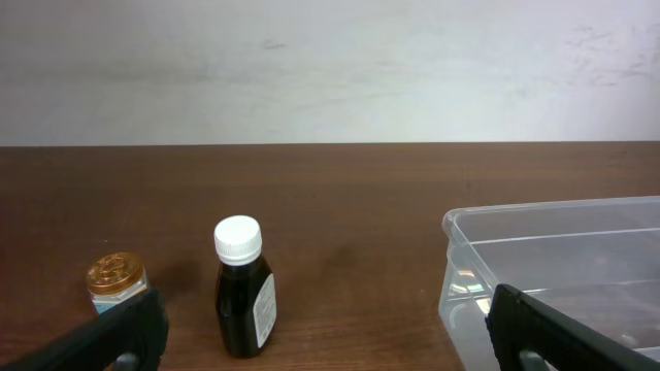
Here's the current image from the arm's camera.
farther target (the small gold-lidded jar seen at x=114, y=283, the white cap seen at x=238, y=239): small gold-lidded jar
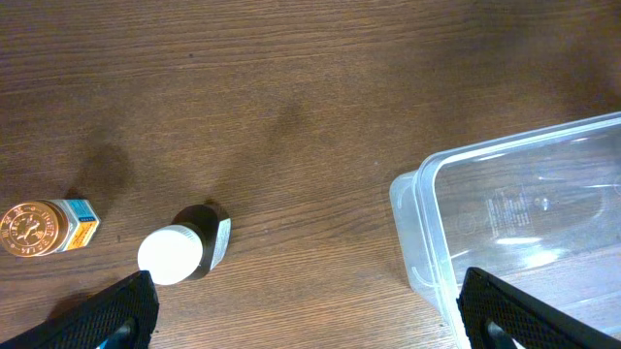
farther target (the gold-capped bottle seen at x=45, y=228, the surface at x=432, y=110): surface at x=432, y=110
